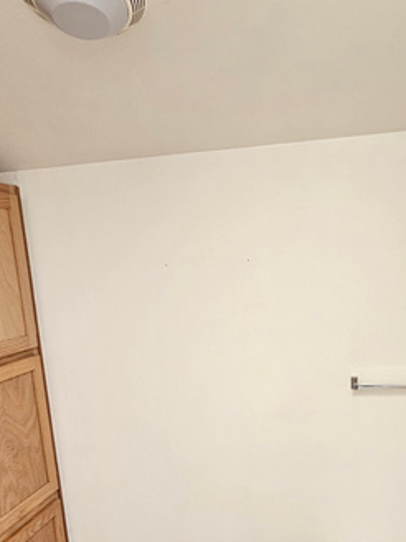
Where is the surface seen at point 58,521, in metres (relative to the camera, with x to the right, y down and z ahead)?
(-0.58, 1.00, 1.95)

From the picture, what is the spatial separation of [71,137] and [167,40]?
560 millimetres

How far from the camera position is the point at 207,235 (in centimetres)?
184

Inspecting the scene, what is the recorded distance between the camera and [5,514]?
1.68 meters

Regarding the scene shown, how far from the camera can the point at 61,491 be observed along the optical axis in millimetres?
2015

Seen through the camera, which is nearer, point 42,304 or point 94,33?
point 94,33

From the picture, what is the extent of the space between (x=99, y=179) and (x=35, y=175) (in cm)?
25

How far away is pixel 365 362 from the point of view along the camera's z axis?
169cm

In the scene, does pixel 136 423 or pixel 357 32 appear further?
pixel 136 423

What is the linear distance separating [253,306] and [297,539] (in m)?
0.88

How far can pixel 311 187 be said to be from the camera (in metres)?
1.75

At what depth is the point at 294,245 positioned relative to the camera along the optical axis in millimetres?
1762

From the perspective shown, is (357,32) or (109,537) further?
(109,537)

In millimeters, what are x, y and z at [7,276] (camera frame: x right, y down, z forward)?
(-661, 45, 1864)

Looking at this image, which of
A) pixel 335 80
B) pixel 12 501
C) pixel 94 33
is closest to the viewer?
pixel 94 33

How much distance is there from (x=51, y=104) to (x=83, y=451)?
1.23 metres

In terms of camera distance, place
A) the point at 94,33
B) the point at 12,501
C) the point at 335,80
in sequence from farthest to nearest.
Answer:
1. the point at 12,501
2. the point at 335,80
3. the point at 94,33

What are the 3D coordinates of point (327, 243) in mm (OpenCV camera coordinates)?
(415, -72, 1732)

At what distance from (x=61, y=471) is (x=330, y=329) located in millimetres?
1216

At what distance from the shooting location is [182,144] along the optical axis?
181 centimetres

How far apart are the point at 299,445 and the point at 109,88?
1260mm

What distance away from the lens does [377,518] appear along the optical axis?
168cm

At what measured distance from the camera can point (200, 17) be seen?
128 cm
